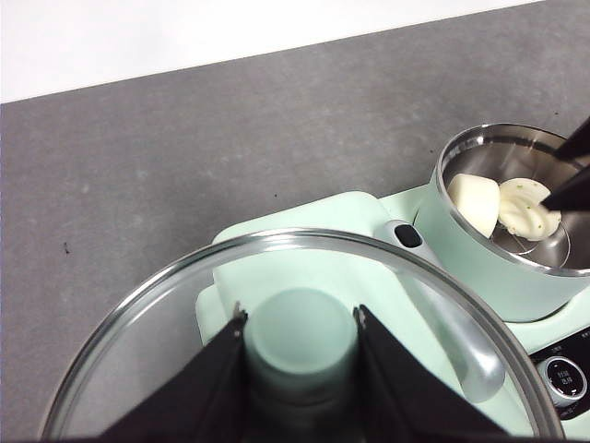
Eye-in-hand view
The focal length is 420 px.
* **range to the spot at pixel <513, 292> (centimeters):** 32.1
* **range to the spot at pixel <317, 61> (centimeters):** 67.5
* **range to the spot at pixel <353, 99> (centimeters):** 62.1
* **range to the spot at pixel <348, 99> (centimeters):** 62.1
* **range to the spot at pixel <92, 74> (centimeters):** 59.6
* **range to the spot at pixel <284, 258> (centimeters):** 19.0
